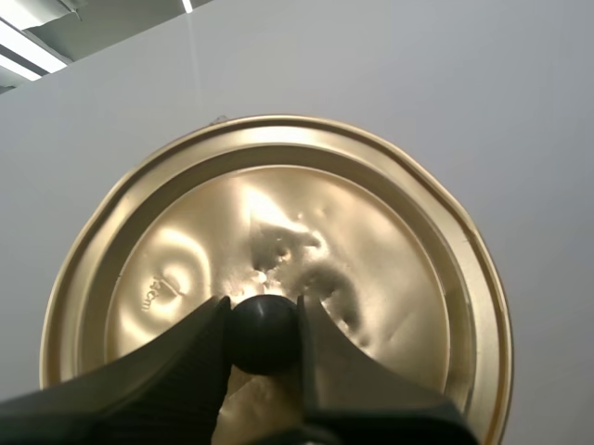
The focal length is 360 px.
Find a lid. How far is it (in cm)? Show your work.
Position in the image: (290, 206)
Edge pixels: (77, 239), (503, 293)
Apparent size = sqrt((503 - 77)^2 + (293 - 239)^2) = 429 px
Physical size: about 16.0 cm
Distance from the camera = focal length * physical size / apparent size = 360 * 16.0 / 429 = 13.4 cm
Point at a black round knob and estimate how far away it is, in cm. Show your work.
Position in the image: (263, 343)
Edge pixels: (263, 295), (263, 374)
Apparent size = 374 - 295 = 79 px
Physical size: about 2.5 cm
Distance from the camera = focal length * physical size / apparent size = 360 * 2.5 / 79 = 11.4 cm
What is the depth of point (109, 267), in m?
0.14
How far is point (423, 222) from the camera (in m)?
0.14
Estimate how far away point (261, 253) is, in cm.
14.2
